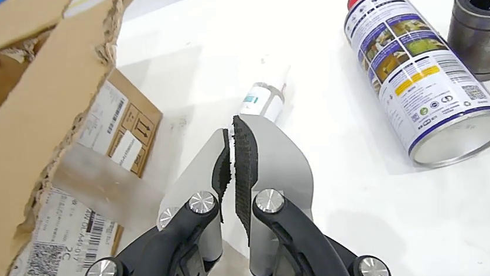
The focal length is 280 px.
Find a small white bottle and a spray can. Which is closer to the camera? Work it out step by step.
Small white bottle: pixel (265, 97), depth ≈ 29.4 cm
Spray can: pixel (442, 114), depth ≈ 17.5 cm
Depths: 17.5 < 29.4
Closer to the camera: spray can
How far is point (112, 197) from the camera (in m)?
0.27
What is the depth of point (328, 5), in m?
0.38
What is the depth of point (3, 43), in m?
0.31
